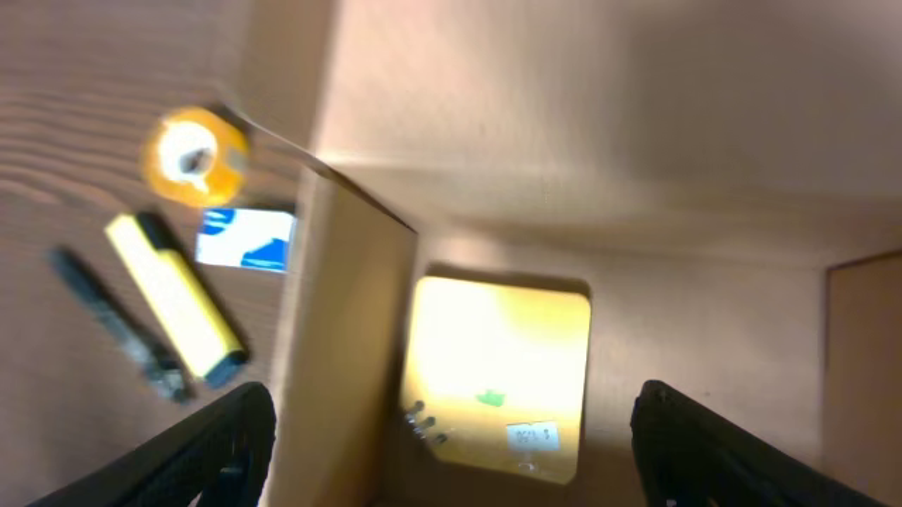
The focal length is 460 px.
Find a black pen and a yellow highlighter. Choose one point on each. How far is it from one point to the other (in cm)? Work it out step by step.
Black pen: at (138, 344), depth ≈ 25.6 cm
Yellow highlighter: at (207, 345), depth ≈ 23.8 cm
Gap across the image ≈ 4.9 cm
Depth gap = 25.6 - 23.8 = 1.8 cm
Straight-line distance = sqrt(gap across the image^2 + depth gap^2) = sqrt(4.9^2 + 1.8^2) = 5.2 cm
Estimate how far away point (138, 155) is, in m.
0.287
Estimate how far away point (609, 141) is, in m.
0.123
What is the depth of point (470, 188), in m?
0.152
